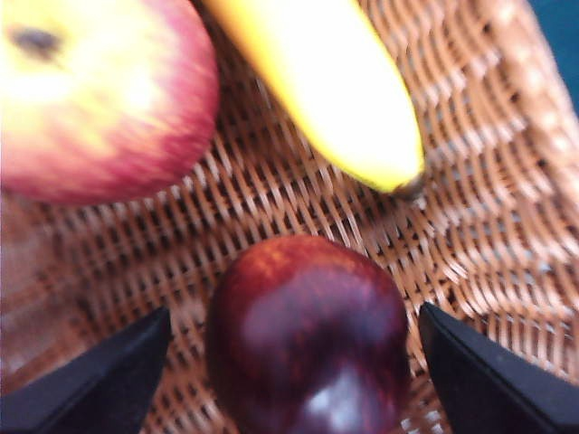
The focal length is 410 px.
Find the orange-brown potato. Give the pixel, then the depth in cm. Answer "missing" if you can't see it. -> missing
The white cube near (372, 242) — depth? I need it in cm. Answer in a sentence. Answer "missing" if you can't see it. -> missing
